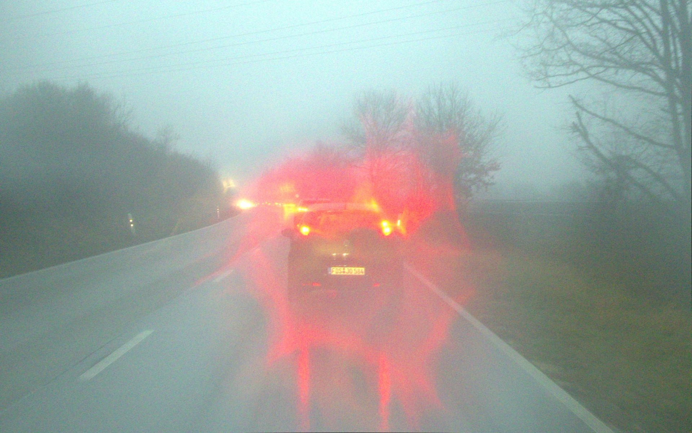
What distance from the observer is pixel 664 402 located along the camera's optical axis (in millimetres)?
9399

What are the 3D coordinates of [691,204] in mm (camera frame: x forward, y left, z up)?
(34137, -9607, 204)

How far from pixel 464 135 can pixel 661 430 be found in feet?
191

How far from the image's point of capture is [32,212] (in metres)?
40.7

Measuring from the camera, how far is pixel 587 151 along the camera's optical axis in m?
35.1

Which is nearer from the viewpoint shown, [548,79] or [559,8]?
[559,8]

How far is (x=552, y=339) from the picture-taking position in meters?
13.5

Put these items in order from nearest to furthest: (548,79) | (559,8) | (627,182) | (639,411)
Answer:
(639,411) < (627,182) < (559,8) < (548,79)

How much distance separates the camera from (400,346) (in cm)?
1642

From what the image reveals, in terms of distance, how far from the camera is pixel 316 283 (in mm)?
16596

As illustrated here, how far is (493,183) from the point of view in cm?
6630

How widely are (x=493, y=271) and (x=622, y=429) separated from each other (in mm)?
16644

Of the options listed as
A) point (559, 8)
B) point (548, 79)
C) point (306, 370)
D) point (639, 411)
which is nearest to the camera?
point (639, 411)

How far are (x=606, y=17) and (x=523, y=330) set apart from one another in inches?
904

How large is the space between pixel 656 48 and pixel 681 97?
61.2 inches

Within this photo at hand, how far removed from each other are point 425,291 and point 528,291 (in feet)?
14.0

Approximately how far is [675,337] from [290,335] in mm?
5076

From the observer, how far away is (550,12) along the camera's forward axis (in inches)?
1280

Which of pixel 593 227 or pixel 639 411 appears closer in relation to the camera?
pixel 639 411

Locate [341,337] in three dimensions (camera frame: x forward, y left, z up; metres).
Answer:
(16.57, 0.03, -1.67)

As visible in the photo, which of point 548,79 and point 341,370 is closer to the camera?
point 341,370

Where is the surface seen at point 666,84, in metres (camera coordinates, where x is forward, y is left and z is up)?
(34.25, -8.95, 3.50)

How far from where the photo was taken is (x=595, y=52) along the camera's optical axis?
3348 centimetres
